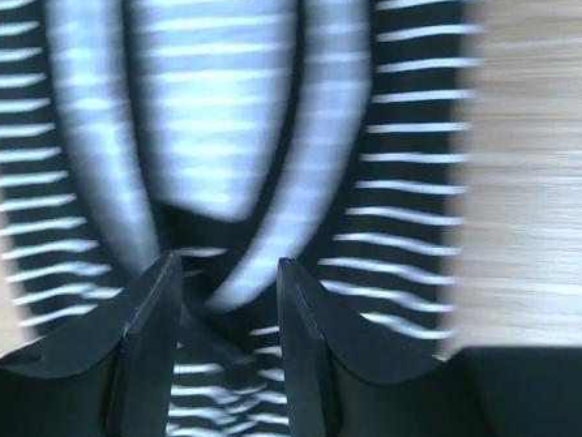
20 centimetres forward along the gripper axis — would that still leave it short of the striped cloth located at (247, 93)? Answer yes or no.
No.
